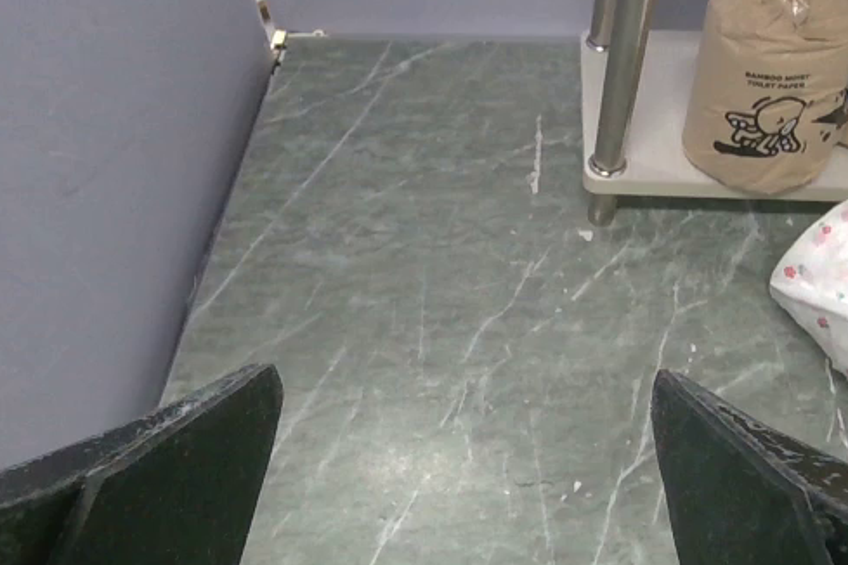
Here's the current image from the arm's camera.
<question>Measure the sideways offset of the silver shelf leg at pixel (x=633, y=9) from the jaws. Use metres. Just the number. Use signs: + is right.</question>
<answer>0.085</answer>
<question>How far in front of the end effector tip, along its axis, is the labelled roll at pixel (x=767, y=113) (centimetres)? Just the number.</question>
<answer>31.9</answer>
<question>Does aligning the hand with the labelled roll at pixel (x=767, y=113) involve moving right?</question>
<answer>yes</answer>
